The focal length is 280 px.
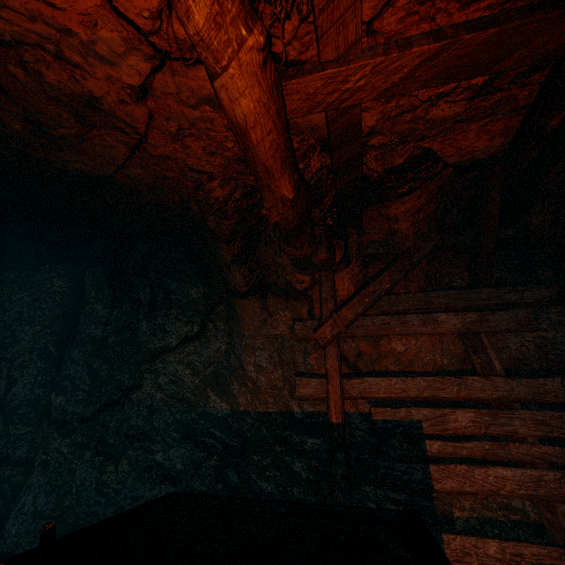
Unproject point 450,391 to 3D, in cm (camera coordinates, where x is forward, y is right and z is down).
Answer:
(294, 175, 113)

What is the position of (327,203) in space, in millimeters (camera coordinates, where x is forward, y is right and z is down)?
(3396, 547, -950)

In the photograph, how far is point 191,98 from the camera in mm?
2516

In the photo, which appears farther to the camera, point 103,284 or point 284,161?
point 103,284

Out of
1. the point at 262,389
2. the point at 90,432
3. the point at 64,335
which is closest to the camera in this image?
the point at 262,389

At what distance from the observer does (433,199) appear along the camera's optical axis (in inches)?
125

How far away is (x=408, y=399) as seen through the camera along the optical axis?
9.93 ft

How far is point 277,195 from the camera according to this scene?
241cm

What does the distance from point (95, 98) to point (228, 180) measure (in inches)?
54.1

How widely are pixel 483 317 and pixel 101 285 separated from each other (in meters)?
6.01

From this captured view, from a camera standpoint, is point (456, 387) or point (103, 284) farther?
point (103, 284)

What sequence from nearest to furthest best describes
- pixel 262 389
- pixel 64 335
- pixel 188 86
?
pixel 188 86 < pixel 262 389 < pixel 64 335

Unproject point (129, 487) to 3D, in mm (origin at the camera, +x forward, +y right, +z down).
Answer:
(3838, -2081, 2788)

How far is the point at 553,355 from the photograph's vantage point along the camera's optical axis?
322 centimetres

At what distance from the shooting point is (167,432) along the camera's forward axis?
4.10 m

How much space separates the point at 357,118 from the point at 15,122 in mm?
3272

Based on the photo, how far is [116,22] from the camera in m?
2.02

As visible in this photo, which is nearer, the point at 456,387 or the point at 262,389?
the point at 456,387

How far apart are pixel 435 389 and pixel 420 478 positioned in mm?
845

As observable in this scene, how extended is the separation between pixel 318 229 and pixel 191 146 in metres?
1.63

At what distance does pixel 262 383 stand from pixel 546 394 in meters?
3.04

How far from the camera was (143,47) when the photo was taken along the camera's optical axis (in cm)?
216

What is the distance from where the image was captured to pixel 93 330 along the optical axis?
4.86m
